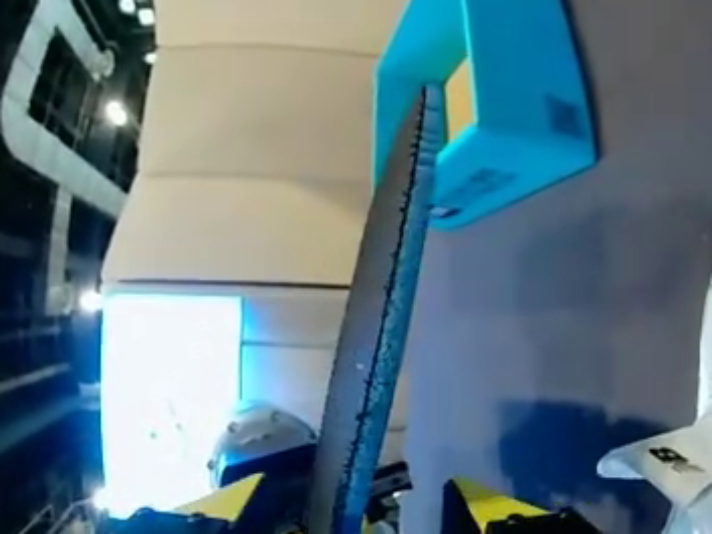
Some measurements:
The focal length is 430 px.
Q: From where this photo was taken, how far away is point 591,144? Report lengths in metres.
A: about 0.37 meters
Q: From where this photo was taken, how far away is point 128,399? Report lengths in metres.
A: about 1.59 meters
Q: From where this photo was taken, how far away is point 132,25? Report lengths in metres.
A: about 4.74 meters
Q: From where this photo was taken, how far away is point 176,355? Report lengths in metres.
A: about 1.69 meters
